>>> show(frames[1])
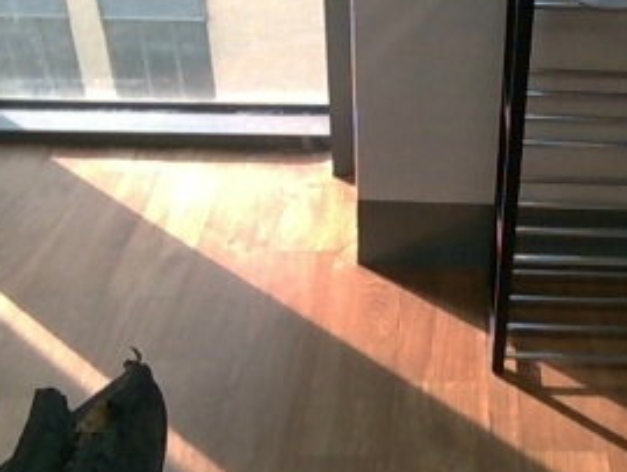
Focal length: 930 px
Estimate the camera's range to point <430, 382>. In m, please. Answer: 1.12 m
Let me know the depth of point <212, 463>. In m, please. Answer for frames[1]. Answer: 1.05 m
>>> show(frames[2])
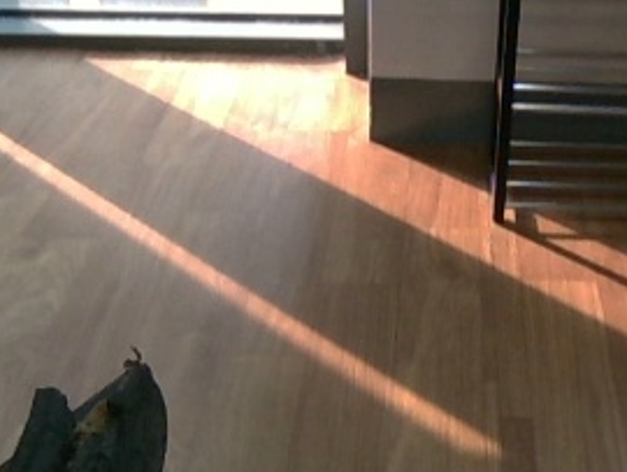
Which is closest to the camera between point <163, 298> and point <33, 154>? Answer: point <163, 298>
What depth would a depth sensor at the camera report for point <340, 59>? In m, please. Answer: 1.73 m
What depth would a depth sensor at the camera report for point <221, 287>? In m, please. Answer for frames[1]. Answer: 1.30 m
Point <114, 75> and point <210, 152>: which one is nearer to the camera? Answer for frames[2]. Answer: point <210, 152>
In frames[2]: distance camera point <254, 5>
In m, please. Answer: 1.88 m
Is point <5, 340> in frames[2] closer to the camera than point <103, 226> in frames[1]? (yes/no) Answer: yes
